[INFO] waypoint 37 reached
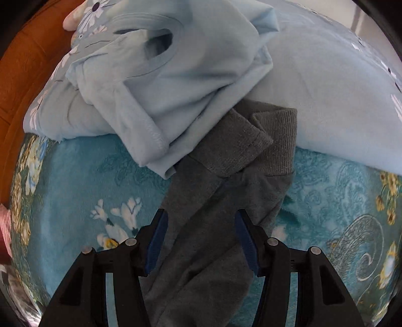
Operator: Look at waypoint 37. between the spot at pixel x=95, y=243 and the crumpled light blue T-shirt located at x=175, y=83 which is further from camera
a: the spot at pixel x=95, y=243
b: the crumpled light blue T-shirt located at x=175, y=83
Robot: a
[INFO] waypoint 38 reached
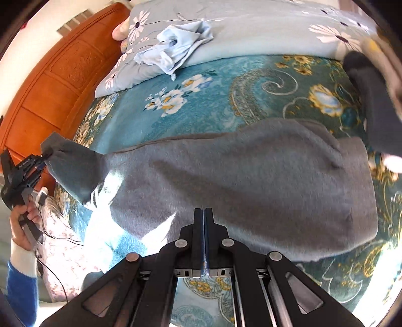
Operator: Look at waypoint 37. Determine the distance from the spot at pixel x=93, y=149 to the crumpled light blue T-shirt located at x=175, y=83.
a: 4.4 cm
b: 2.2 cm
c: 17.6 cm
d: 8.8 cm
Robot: c
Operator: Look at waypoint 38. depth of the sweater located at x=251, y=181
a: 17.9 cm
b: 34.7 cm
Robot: a
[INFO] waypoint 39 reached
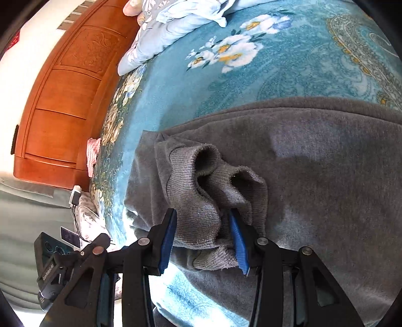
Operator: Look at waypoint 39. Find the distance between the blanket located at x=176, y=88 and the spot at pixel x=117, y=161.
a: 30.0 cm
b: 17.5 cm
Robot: a
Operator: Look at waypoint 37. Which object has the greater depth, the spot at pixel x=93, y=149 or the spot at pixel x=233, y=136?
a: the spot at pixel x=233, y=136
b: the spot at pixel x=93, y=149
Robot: b
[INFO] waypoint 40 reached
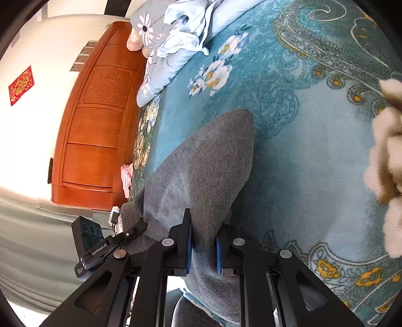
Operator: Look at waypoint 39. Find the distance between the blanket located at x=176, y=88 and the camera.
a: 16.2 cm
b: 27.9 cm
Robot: b
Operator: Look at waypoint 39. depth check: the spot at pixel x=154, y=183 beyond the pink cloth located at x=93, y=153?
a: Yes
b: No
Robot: b
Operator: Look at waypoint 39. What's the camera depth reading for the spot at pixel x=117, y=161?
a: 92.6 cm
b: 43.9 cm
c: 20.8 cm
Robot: b
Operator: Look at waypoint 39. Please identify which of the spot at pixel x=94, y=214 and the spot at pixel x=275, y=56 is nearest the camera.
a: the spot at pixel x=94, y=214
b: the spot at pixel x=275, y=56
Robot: b
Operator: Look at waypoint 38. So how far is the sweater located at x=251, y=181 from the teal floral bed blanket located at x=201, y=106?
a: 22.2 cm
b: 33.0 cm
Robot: a
